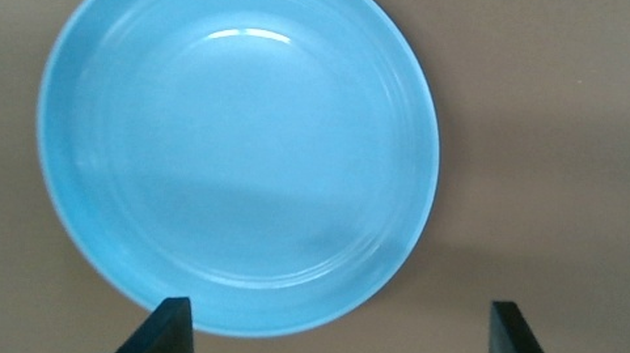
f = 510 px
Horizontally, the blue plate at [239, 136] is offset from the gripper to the left.
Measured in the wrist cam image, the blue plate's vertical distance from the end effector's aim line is four centimetres up.
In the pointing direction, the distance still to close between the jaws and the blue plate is eleven centimetres.
